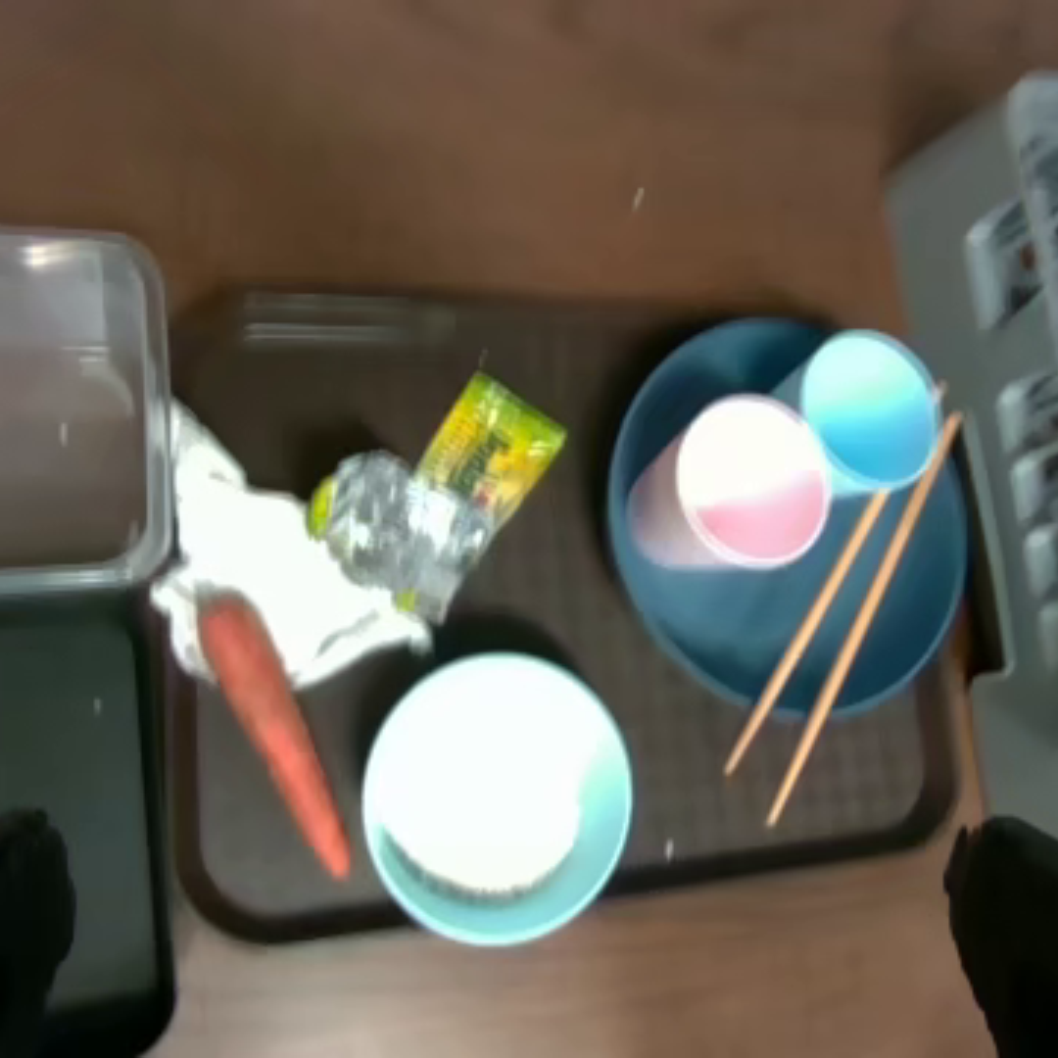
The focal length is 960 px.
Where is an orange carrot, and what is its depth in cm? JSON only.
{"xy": [239, 645], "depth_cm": 41.1}
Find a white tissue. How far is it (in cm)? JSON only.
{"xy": [251, 556], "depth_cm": 43.2}
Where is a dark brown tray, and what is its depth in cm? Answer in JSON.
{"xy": [321, 377], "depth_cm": 47.2}
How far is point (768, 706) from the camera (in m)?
0.443
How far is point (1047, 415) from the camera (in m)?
0.496
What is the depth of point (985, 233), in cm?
52.2
